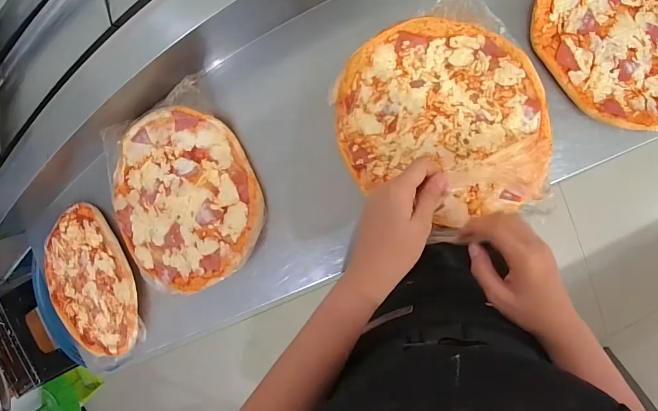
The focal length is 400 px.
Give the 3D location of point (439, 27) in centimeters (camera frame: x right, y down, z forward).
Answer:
(11.6, -20.2, 40.4)

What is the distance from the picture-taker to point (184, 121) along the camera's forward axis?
48.2 cm

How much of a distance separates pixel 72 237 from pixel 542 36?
2.482 ft

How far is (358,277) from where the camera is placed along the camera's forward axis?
0.328 m

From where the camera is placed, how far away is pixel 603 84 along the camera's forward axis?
370 mm

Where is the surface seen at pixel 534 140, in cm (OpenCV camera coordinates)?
(22.2, -7.6, 39.3)

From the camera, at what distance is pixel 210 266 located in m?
0.508

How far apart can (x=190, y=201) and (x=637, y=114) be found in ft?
1.866

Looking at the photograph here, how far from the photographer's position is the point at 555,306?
0.280 m

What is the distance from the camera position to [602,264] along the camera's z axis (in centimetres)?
111.8

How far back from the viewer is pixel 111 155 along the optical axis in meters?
0.550

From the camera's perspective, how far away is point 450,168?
0.417 meters

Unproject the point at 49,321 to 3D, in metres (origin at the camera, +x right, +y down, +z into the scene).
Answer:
(-0.943, 0.345, 1.042)

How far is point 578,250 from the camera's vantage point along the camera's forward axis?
3.721ft
